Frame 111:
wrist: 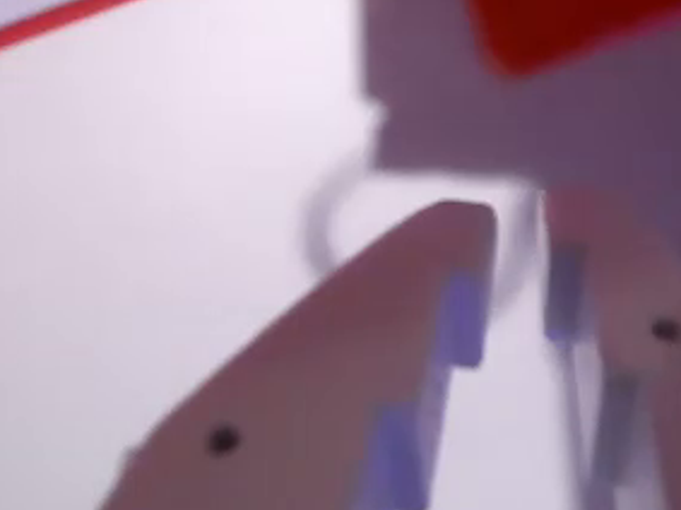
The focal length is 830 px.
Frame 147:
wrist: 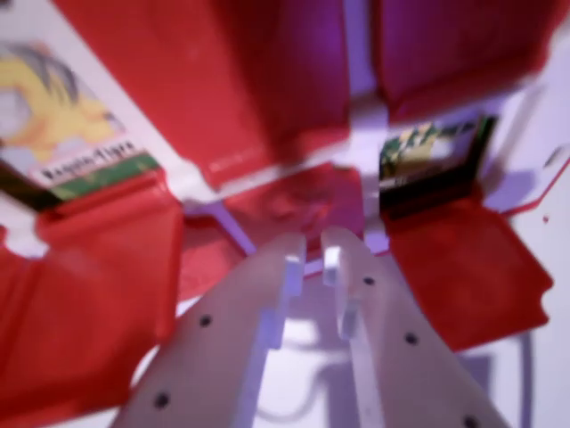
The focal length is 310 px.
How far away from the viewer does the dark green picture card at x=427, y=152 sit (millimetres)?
Around 73 millimeters
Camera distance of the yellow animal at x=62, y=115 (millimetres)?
Around 47 millimeters
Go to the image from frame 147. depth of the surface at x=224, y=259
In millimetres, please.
Around 77 millimeters
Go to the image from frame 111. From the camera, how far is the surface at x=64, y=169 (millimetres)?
Around 115 millimeters
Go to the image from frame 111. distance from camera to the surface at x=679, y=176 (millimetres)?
Around 105 millimeters
